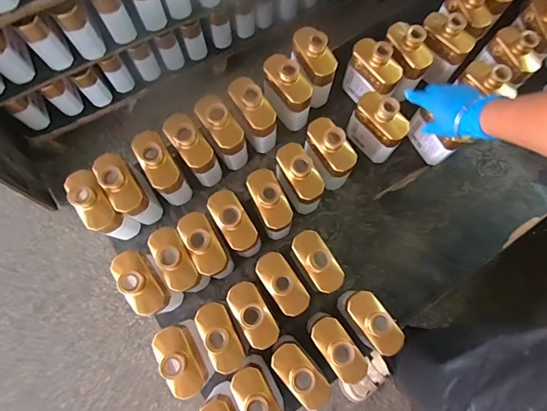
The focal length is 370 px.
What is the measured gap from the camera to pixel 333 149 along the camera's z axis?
690 millimetres

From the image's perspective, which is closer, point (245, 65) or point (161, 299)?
point (161, 299)

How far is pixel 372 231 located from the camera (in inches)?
31.76

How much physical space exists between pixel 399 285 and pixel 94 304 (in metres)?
0.809

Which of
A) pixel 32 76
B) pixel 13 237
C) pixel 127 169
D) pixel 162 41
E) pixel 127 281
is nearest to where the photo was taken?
pixel 127 281

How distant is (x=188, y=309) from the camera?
76.3 cm

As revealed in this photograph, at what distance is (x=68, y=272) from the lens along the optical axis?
1093 millimetres

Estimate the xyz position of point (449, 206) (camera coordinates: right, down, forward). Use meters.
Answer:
(0.396, 0.002, 0.816)

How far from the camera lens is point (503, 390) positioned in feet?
1.566

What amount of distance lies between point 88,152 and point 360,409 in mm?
1062

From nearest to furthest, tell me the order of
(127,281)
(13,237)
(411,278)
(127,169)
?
(127,281) → (127,169) → (411,278) → (13,237)

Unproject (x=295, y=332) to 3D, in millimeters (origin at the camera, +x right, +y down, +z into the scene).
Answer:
(45, 257, 756)

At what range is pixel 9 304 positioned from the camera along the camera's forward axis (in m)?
1.085

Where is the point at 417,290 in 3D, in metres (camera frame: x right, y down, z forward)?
(0.306, 0.180, 0.772)

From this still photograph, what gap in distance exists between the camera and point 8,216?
1148 millimetres

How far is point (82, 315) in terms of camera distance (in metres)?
1.055

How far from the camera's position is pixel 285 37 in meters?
1.189

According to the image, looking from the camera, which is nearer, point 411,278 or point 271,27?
point 411,278

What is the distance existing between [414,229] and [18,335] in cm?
107.3

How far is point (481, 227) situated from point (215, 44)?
33.70 inches

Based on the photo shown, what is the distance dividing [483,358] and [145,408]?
0.828 m

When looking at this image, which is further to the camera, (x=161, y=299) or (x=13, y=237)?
(x=13, y=237)

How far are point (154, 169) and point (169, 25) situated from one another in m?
0.439
